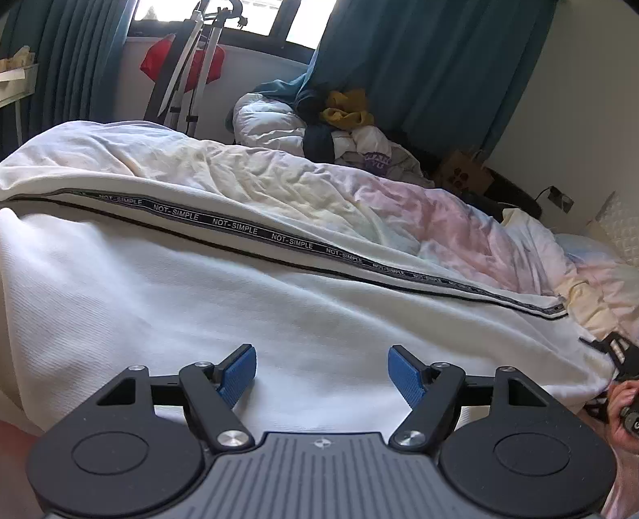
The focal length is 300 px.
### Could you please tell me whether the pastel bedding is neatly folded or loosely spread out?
The pastel bedding is loosely spread out and rumpled.

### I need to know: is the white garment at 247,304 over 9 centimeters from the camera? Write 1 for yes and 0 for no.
1

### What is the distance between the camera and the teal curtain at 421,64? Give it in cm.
The camera is 134.1 centimeters from the teal curtain at 421,64.

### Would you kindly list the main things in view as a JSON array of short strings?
["black gripper with blue pads", "white fabric with a black lettered stripe", "pastel bedding", "blue curtains", "window", "metal stand with legs", "red item", "pile of clothes", "cardboard box", "wall socket with a plug"]

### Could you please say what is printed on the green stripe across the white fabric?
The stripe is actually black rather than green, and it has repeated white lettering that appears to include "NOT SIMPLE".

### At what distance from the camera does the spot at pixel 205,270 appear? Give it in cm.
The depth is 20.4 centimeters.

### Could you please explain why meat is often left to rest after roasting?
Resting lets the juices settle back through the meat, so less is lost when it is carved.

